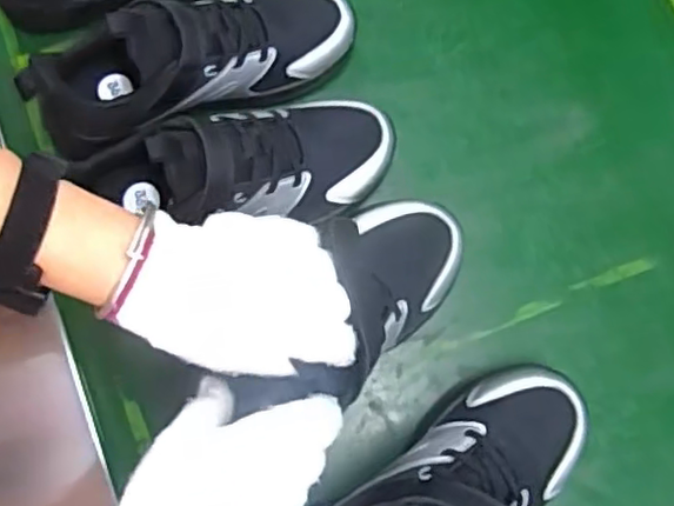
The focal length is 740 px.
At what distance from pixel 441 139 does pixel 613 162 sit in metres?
0.14

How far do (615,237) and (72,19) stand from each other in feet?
1.55

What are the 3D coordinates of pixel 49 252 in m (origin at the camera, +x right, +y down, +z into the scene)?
(-0.142, -0.002, 0.358)

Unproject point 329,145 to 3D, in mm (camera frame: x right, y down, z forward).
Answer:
(-7, -81, 537)

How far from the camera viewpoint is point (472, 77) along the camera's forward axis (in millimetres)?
614

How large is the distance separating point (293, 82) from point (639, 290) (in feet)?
1.03

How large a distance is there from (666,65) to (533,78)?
117mm

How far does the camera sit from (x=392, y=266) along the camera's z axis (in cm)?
52.3

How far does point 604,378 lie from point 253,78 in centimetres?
34.9

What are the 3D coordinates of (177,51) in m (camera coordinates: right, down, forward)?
(-0.110, -0.139, 0.483)

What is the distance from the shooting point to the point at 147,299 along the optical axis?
39.6 centimetres

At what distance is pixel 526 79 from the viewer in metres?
0.62

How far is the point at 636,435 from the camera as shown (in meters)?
0.60

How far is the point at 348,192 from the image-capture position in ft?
1.77

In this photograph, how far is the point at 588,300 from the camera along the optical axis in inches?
23.81

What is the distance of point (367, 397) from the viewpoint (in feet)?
1.91

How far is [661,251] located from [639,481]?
0.17m

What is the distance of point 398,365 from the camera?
587 mm
